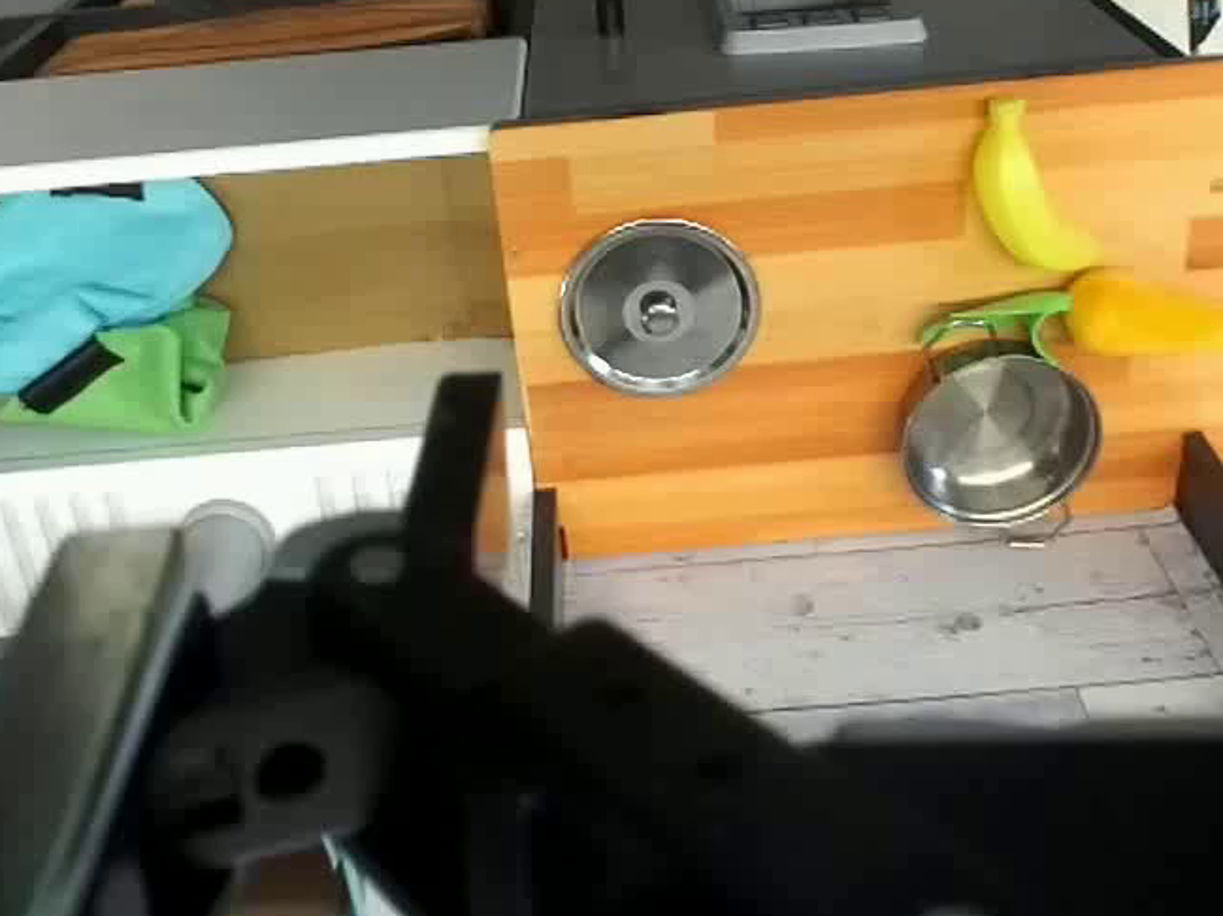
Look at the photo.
I need the width of the lid at column 656, row 287. Answer in centimeters. Round it. Don't use digits.
Ten centimetres.
Say the depth of the lid at column 656, row 287. Answer in centimeters. Round it. Don't use digits.
Sixty-eight centimetres.
